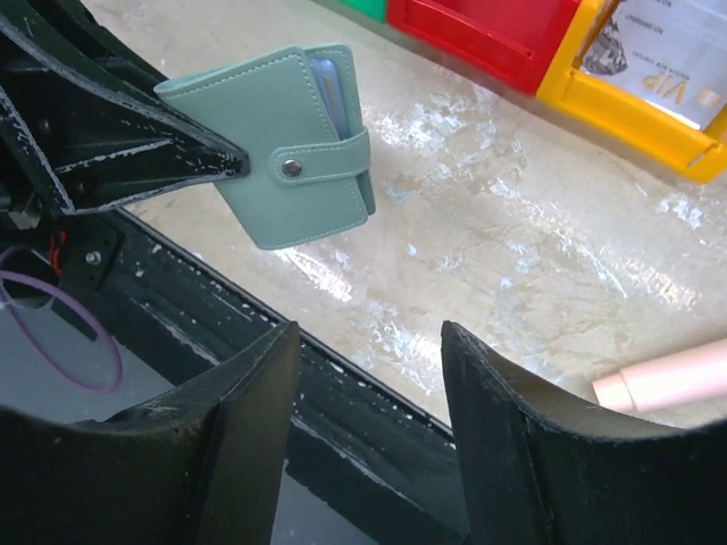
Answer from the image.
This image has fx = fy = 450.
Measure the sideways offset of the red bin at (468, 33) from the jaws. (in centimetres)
right by 6.4 cm
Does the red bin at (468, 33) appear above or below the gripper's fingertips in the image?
above
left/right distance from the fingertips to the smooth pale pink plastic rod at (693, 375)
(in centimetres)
right by 20.6 cm
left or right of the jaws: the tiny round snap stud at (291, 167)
left
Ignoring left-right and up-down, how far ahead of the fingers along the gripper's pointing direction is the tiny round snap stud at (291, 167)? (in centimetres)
about 9.9 cm
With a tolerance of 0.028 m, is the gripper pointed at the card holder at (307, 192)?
nope
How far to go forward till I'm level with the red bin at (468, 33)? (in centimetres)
about 23.0 cm
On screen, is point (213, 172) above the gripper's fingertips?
yep
